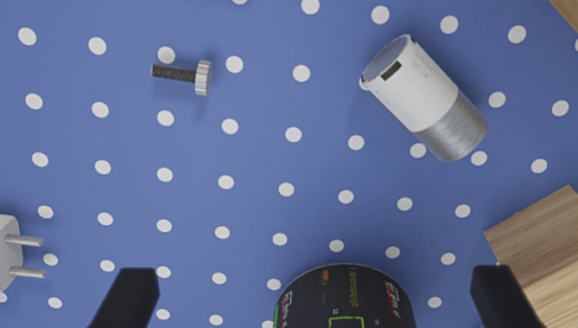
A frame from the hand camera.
<question>What's the depth to the bolt at pixel x=187, y=75?
1: 11 cm
2: 21 cm
3: 3 cm
4: 5 cm</question>
<answer>2</answer>
<question>What's farther from the viewpoint: pixel x=34, y=64 or pixel x=269, y=289?
1: pixel x=269, y=289
2: pixel x=34, y=64</question>
<answer>1</answer>
<question>Which object lies further away from the lens, pixel x=416, y=220 or pixel x=182, y=41?
1: pixel x=416, y=220
2: pixel x=182, y=41</question>
<answer>1</answer>
<question>What is the distance between the camera and the battery at pixel x=425, y=99?
1: 19 cm
2: 37 cm</question>
<answer>1</answer>
<question>Verify: pixel x=571, y=124 has smaller depth from the camera than pixel x=376, y=256.
1: No
2: Yes</question>
<answer>2</answer>
<question>the camera and pixel x=28, y=144 less than 51 cm apart?
1: Yes
2: No</question>
<answer>1</answer>
